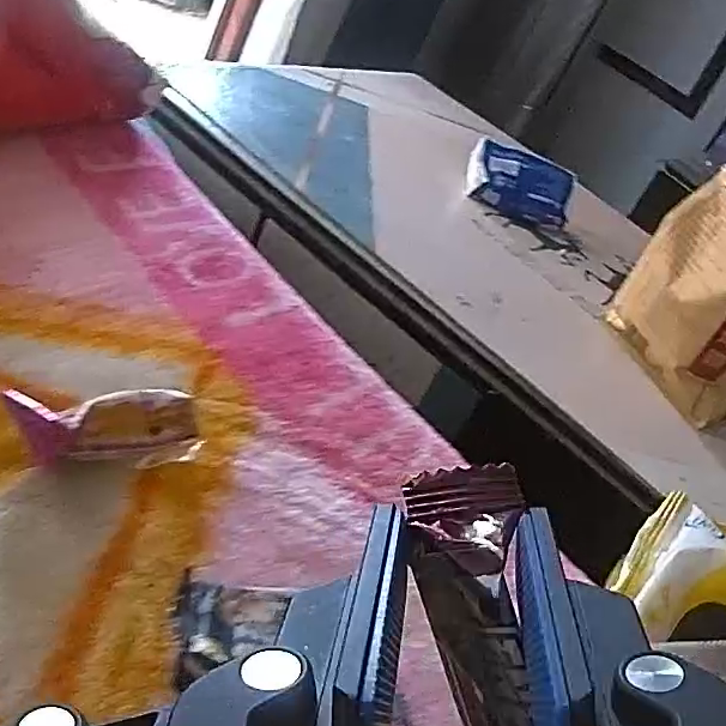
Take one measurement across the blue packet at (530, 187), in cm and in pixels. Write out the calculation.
Physical size ≈ 15.9 cm
Edge pixels: (468, 167), (570, 201)
Apparent size = sqrt((570 - 468)^2 + (201 - 167)^2) = 108 px
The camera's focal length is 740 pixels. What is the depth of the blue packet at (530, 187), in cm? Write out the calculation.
Distance = focal length * physical size / apparent size = 740 * 15.9 / 108 = 108.9 cm
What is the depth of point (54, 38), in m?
0.38
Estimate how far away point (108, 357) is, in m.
0.29
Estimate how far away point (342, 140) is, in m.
0.99
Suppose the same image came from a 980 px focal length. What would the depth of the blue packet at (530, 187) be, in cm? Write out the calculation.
Distance = focal length * physical size / apparent size = 980 * 15.9 / 108 = 144.3 cm
